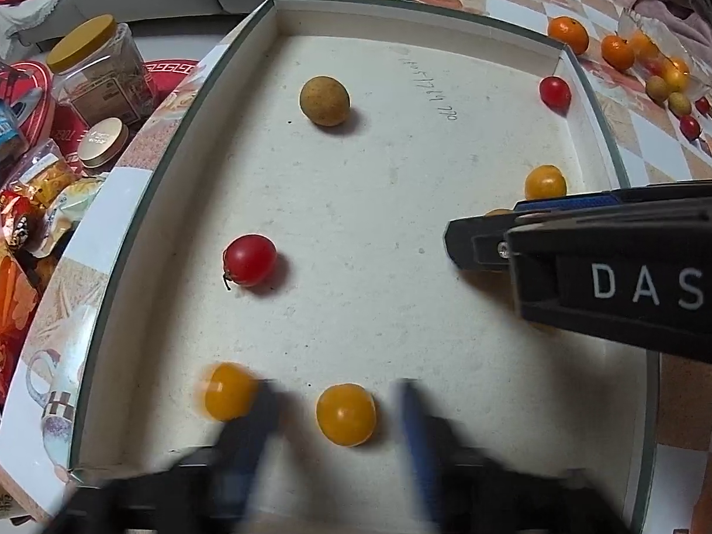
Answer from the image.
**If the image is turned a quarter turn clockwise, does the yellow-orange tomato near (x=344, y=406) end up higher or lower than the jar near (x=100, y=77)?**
lower

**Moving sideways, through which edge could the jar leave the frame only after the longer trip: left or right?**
right

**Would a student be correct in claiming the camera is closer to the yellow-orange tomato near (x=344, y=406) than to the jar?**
yes

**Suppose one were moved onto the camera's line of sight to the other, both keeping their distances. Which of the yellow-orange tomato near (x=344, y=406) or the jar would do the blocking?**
the yellow-orange tomato

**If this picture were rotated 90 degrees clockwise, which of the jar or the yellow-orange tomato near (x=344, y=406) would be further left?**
the yellow-orange tomato

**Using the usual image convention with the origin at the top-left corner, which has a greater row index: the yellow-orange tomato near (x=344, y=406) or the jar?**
the yellow-orange tomato

